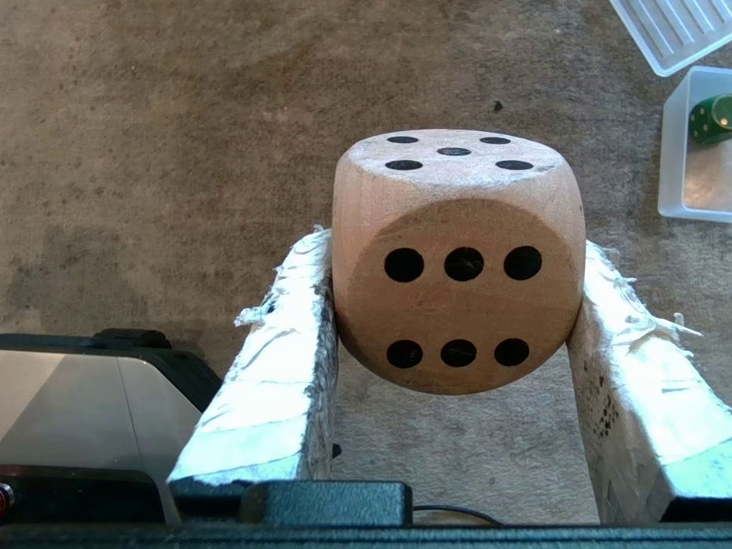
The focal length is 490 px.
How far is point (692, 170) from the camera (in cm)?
66.2
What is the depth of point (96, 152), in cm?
67.2
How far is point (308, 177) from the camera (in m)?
0.667
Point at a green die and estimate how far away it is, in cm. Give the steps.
Position in the image: (720, 115)
Edge pixels: (711, 98), (724, 139)
Span in pixels = √((724 − 711)² + (139 − 98)²) = 43 px
Physical span ≈ 5.5 cm
Distance = focal length × physical span ÷ span in pixels = 490 × 5.5 ÷ 43 = 62.7 cm
